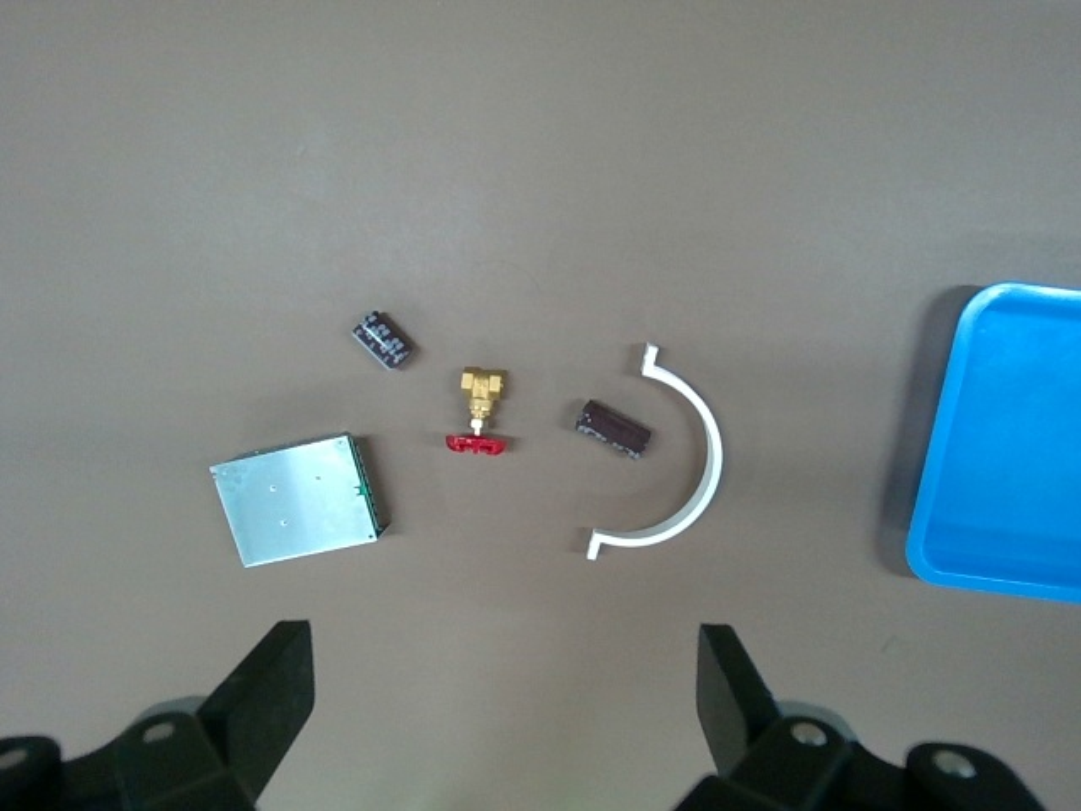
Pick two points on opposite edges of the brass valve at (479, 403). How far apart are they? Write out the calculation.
True size ≈ 5.6 cm
Edge pixels: (476, 435), (484, 371)
Size in pixels = √((484 - 476)² + (435 - 371)²) = 64 px
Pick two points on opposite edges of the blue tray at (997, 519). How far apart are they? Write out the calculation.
True size ≈ 26.2 cm
Edge pixels: (994, 286), (994, 590)
Size in pixels = 590 - 286 = 304 px
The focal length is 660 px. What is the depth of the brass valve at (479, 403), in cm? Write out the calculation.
Depth = focal length · true size / size in pixels = 660 · 5.6 / 64 = 57.7 cm
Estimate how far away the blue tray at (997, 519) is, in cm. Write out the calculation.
Depth = focal length · true size / size in pixels = 660 · 26.2 / 304 = 56.9 cm
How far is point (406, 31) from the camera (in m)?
0.535
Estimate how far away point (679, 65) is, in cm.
53.0
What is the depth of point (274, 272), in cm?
57.7
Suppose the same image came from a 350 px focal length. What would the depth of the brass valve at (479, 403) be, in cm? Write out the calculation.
Depth = focal length · true size / size in pixels = 350 · 5.6 / 64 = 30.6 cm
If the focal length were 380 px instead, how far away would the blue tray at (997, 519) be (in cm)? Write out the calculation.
Depth = focal length · true size / size in pixels = 380 · 26.2 / 304 = 32.8 cm
